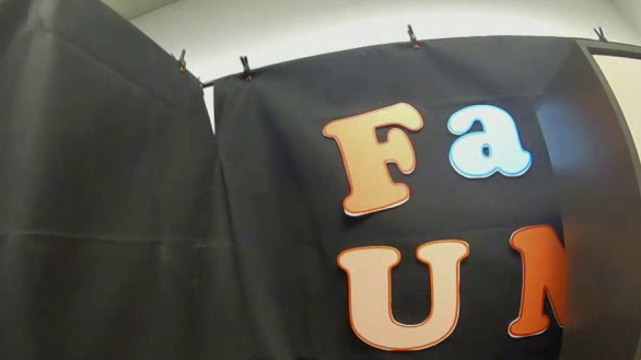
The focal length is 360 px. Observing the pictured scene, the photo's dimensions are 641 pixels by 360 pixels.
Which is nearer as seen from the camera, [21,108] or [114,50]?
[21,108]

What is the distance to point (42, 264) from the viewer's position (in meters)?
0.314

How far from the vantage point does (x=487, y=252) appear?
79.0cm

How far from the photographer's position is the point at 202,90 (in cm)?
102.0

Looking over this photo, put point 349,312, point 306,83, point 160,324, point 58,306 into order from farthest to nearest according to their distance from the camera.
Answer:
point 306,83
point 349,312
point 160,324
point 58,306

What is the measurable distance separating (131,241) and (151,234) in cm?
5.9

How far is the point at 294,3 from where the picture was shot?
1637 millimetres

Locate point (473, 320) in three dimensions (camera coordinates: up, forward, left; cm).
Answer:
(-36.7, 75.1, -40.1)

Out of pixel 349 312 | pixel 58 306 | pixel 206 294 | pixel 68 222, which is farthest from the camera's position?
pixel 349 312

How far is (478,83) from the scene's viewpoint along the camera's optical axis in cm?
94.0

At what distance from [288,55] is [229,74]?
0.214 meters

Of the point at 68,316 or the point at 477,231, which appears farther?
the point at 477,231

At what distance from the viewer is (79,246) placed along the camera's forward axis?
38.6 cm

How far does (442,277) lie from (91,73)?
911 millimetres

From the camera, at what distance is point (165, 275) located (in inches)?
22.40

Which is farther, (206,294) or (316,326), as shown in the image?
(316,326)

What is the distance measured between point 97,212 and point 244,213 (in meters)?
0.501

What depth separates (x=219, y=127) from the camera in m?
1.021

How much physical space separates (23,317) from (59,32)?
527mm

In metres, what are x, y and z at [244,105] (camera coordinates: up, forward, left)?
(0.270, 1.062, 0.228)

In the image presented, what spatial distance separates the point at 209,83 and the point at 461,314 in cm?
108.4

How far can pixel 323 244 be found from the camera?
2.986 ft

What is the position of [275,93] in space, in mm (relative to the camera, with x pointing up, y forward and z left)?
(312, 1071, 132)
